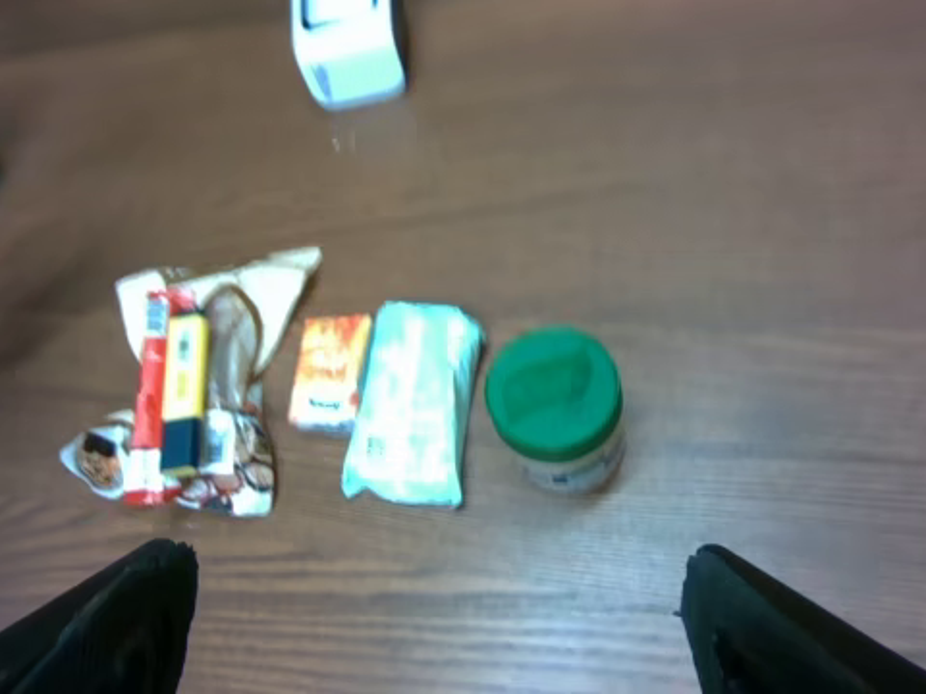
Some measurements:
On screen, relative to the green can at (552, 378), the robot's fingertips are lower.
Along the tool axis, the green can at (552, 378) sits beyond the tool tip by 19.8 cm.
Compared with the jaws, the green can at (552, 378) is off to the right.
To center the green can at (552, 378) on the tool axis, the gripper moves 5.2 cm right and 7.0 cm down.
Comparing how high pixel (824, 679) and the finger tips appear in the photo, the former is lower.
